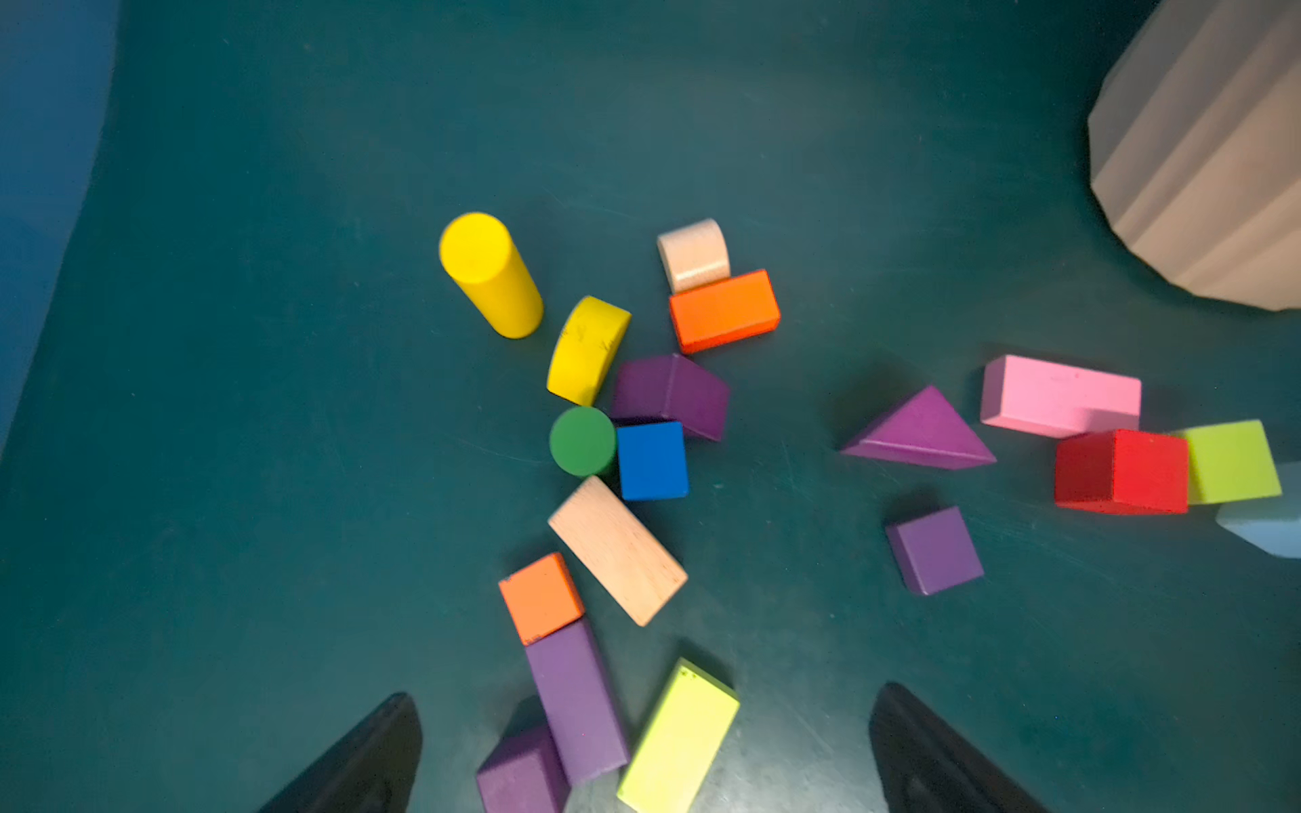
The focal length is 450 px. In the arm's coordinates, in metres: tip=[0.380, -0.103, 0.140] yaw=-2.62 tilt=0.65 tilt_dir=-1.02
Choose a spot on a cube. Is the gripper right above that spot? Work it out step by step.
Cube: pixel (933, 550)
Going straight down, the gripper lands at: (647, 615)
Error right in the picture ~ 0.129 m
Error up in the picture ~ 0.024 m
Picture right, in the arm's axes = (cos(yaw), sin(yaw)) = (cos(-2.62), sin(-2.62)) = (-0.867, -0.498)
Picture up, in the arm's axes = (-sin(yaw), cos(yaw)) = (0.498, -0.867)
Move = error right * picture right + error up * picture up = 0.129 * (-0.867, -0.498) + 0.024 * (0.498, -0.867) = (-0.100, -0.085) m
Goal = tip + move = (0.380, -0.103) + (-0.100, -0.085) = (0.280, -0.188) m
Distance to move = sqrt((-0.100)**2 + (-0.085)**2) = 0.131 m
Lined up (within 0.02 m)? 0.131 >= 0.02, so no
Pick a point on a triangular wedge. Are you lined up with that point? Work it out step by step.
Triangular wedge: pixel (919, 433)
Going straight down, the gripper lands at: (647, 615)
Error right in the picture ~ 0.119 m
Error up in the picture ~ 0.070 m
Picture right, in the arm's axes = (cos(yaw), sin(yaw)) = (cos(-2.62), sin(-2.62)) = (-0.867, -0.498)
Picture up, in the arm's axes = (-sin(yaw), cos(yaw)) = (0.498, -0.867)
Move = error right * picture right + error up * picture up = 0.119 * (-0.867, -0.498) + 0.070 * (0.498, -0.867) = (-0.068, -0.120) m
Goal = tip + move = (0.380, -0.103) + (-0.068, -0.120) = (0.312, -0.223) m
Distance to move = sqrt((-0.068)**2 + (-0.120)**2) = 0.138 m
Lined up (within 0.02 m)? 0.138 >= 0.02, so no
